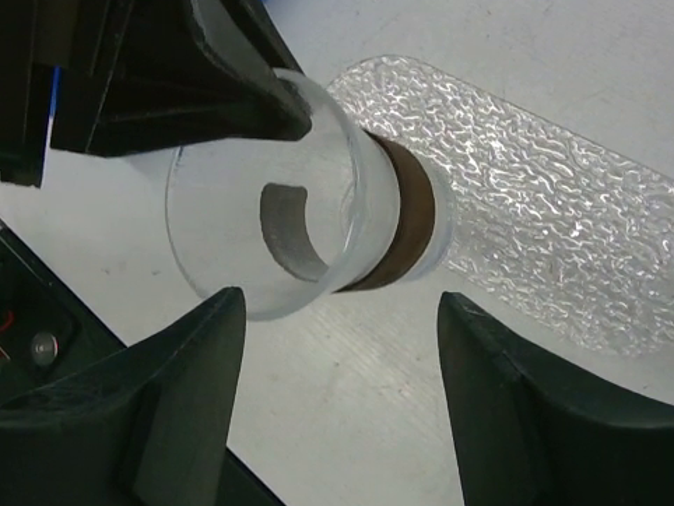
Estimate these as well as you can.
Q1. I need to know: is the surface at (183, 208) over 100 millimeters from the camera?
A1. yes

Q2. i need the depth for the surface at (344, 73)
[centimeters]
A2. 40.8 centimeters

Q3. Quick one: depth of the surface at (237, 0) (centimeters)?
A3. 15.1 centimeters

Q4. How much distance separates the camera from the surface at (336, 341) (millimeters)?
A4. 399 millimeters

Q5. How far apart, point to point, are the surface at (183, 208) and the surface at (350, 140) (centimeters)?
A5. 7.2 centimeters

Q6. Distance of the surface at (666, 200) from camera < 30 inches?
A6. yes

